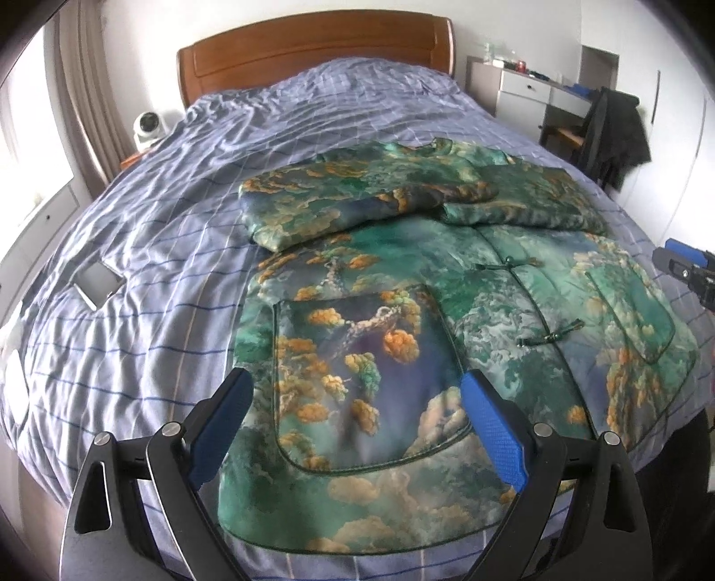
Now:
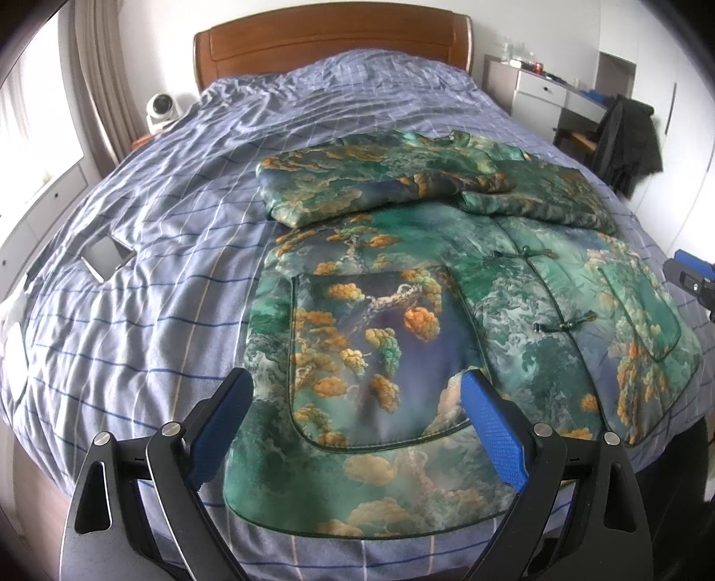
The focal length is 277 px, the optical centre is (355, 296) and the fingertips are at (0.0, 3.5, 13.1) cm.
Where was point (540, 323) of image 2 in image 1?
[523, 338]
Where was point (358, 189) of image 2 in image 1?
[336, 209]
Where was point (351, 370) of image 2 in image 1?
[331, 396]
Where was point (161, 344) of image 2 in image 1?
[154, 373]
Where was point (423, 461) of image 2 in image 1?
[405, 481]
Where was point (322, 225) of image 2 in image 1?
[303, 247]
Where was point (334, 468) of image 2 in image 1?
[319, 490]
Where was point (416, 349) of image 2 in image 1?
[395, 373]
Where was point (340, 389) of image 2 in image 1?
[322, 415]
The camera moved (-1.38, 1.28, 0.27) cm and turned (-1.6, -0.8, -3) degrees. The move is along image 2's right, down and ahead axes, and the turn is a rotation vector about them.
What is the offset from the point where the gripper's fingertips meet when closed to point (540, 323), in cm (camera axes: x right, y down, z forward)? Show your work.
Match in image 1: (523, 338)
Lens distortion: too large to triangulate
Estimated depth: about 18.6 cm
Right of the camera: about 14.8 cm
Down from the camera: about 2.2 cm
From the fingertips = (right, down, depth) - fingertips = (14.8, 2.2, 18.6) - (0.0, 3.5, 13.1) = (14.8, -1.3, 5.5) cm
Between the fingers? no
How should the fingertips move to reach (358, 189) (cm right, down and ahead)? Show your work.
Match in image 1: (336, 209)
Lens distortion: small
Without the rotation = (336, 209) rotated by (1.6, 0.8, 3) degrees = (345, 200)
Disparity in x = 345 - 358 = -13 px
Pixels from centre = 345 - 355 = -10 px
Depth = (focal length * move right - pixels from centre * move ahead) / disparity = (277 * (-1.38) - (-10) * 0.27) / (-13) = (-382.26 - (-2.7)) / (-13) = -379.56 / (-13) = 29.2 cm
Right of the camera: about 0.3 cm
Down from the camera: about -11.9 cm
From the fingertips = (right, down, depth) - fingertips = (0.3, -11.9, 29.2) - (0.0, 3.5, 13.1) = (0.3, -15.4, 16.1) cm
Between the fingers? no
